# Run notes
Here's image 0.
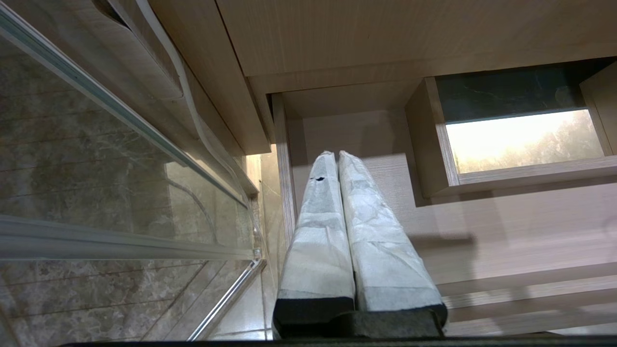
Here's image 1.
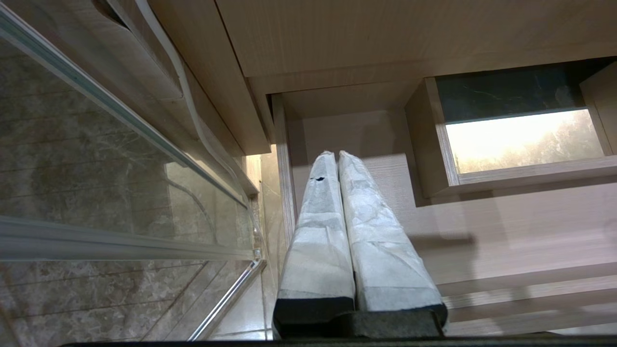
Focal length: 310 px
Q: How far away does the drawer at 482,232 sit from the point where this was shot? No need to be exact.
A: 581 mm
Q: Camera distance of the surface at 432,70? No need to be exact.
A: 450 mm
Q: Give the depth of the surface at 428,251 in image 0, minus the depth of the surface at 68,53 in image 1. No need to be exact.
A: 349 mm
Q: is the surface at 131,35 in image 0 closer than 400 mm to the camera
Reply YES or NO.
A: YES
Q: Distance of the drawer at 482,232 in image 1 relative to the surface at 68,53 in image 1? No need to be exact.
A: 643 mm
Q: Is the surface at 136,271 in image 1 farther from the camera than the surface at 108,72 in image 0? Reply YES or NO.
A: YES
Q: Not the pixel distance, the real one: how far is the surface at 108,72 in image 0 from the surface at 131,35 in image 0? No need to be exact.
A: 37 mm
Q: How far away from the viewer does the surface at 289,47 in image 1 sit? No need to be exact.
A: 362 mm
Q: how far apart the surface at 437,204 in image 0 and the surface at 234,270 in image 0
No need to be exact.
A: 489 mm
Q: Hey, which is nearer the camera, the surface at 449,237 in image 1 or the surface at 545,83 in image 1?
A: The surface at 449,237 in image 1
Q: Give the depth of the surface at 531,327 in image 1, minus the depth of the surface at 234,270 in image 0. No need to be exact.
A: -405 mm
